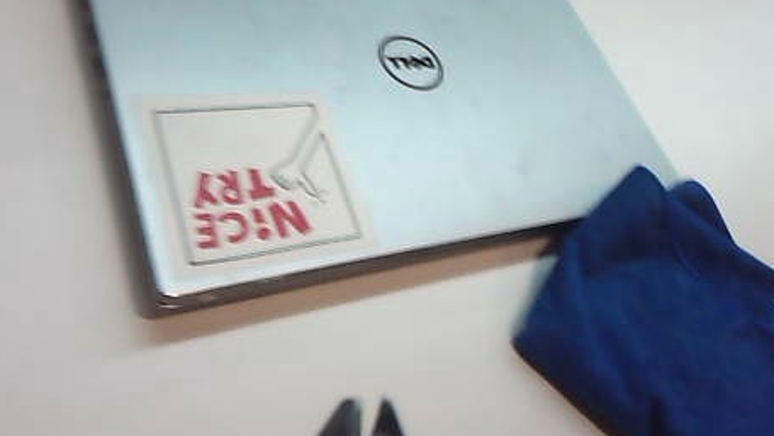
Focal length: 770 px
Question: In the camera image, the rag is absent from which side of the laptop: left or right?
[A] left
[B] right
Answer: A

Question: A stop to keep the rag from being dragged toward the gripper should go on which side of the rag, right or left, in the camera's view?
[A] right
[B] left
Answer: B

